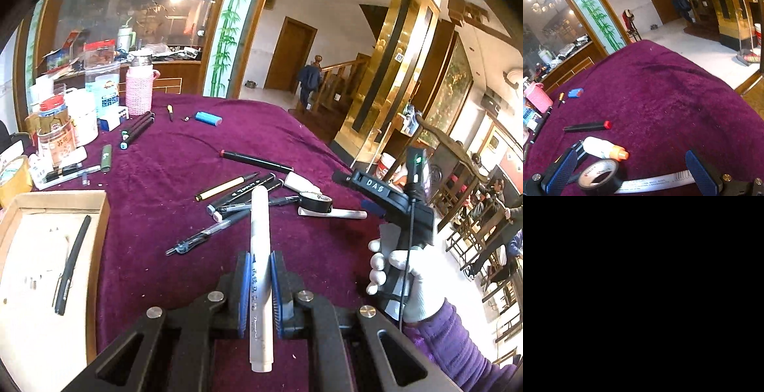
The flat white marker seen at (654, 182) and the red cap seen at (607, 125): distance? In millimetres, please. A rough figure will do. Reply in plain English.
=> Roughly 132 mm in a straight line.
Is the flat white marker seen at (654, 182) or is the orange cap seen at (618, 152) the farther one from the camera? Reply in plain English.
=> The orange cap, I'd say.
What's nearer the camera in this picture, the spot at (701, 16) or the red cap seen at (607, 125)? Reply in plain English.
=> The red cap seen at (607, 125) is the nearer one.
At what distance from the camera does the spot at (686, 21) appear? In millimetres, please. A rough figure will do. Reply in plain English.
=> Roughly 2793 mm.
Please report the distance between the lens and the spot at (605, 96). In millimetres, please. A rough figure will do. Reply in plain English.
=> That's 319 mm.
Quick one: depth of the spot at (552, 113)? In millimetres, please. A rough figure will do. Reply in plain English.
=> About 419 mm.
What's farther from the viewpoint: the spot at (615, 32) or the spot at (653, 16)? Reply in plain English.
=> The spot at (653, 16) is the more distant one.
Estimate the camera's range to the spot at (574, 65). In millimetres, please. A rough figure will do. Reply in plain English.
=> Maybe 1069 mm.
